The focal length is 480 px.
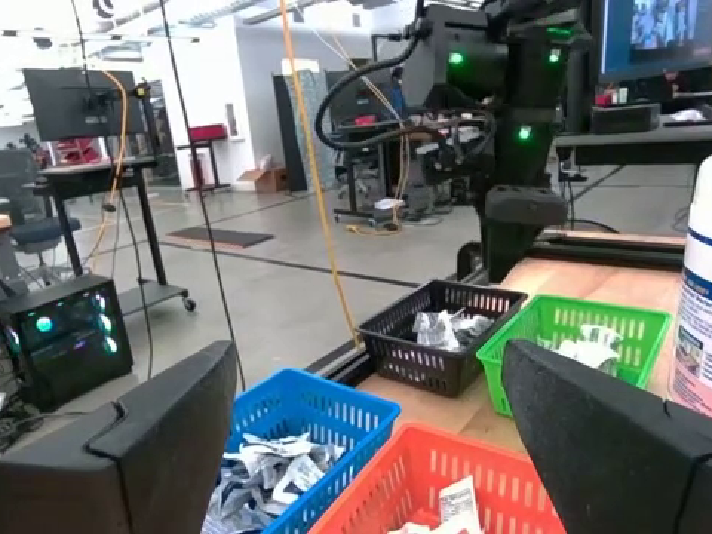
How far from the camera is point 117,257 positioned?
3.267 metres

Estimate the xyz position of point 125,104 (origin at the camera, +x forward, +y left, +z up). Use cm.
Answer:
(222.5, 110.5, 77.8)

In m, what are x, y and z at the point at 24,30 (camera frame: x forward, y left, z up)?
(4.001, 2.910, 2.079)

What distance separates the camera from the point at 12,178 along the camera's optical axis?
2.596m

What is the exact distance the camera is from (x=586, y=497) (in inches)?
3.14

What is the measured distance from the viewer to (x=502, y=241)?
16.82 inches

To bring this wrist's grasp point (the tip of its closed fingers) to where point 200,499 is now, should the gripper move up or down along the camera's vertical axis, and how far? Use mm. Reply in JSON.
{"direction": "down", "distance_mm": 21}

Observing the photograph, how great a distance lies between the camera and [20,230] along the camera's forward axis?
96.72 inches

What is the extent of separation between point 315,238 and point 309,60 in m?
1.994

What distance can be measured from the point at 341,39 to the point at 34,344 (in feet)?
13.160

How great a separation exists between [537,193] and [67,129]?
2.169 meters

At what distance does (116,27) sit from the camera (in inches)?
172.27

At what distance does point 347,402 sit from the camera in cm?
33.7

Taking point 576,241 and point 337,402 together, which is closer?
point 337,402

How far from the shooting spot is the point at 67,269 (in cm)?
247.7

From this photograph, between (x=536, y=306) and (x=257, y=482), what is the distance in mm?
314

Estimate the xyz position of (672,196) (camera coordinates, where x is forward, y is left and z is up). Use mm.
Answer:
(3599, -2273, 506)

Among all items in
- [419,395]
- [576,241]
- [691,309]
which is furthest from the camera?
[576,241]

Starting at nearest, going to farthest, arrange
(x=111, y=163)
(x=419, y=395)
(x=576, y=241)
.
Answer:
(x=419, y=395) < (x=576, y=241) < (x=111, y=163)

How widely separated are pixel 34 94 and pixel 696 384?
2322 mm

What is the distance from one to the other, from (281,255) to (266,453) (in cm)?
314.9

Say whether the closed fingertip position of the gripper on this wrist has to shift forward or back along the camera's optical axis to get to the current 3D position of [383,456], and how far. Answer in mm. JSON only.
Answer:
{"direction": "forward", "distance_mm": 164}

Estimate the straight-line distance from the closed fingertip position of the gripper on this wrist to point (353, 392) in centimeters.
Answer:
23.4

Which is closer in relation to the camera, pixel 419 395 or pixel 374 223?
pixel 419 395

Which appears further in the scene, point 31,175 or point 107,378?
point 31,175

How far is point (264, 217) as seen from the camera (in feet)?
14.683

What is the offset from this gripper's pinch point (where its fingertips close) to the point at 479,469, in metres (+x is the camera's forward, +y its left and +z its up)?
(0.163, -0.067, -0.094)
